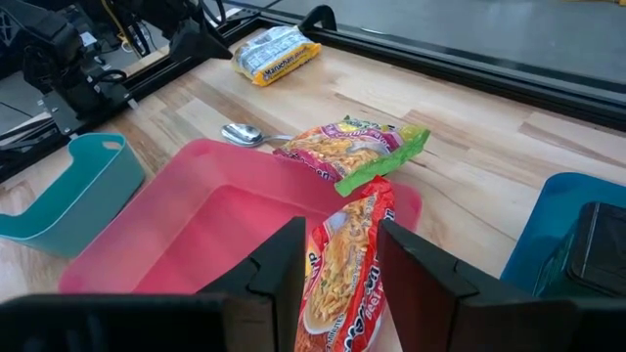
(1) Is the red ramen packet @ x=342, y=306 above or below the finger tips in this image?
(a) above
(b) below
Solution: b
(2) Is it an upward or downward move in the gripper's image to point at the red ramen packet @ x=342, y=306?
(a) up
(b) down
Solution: b
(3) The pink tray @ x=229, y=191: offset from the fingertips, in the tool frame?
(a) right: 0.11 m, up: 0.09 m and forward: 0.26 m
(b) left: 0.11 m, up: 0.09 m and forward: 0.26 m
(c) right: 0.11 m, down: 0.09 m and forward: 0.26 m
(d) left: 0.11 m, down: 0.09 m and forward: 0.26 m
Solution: d
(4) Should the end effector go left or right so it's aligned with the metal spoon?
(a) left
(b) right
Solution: a
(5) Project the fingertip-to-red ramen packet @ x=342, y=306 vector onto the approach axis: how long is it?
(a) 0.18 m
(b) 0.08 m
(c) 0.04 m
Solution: c
